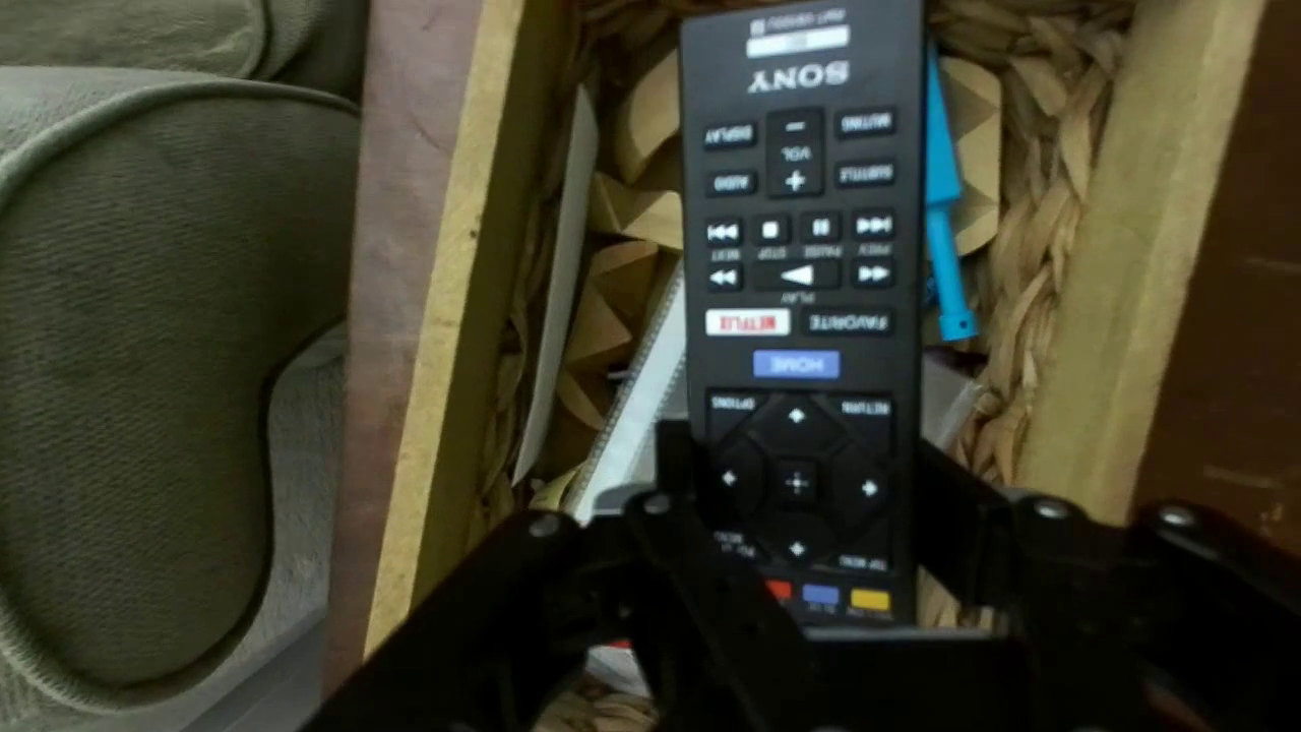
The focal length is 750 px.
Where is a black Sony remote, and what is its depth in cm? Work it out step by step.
Pixel: (801, 72)
Opposite edges: (687, 312), (918, 312)
Size in pixels = 918 - 687 = 231 px
True size ≈ 4.4 cm
Distance from the camera = focal length · true size / size in pixels = 750 · 4.4 / 231 = 14.3 cm
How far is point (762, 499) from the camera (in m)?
0.151
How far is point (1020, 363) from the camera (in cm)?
24.7
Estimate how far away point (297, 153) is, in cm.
41.2
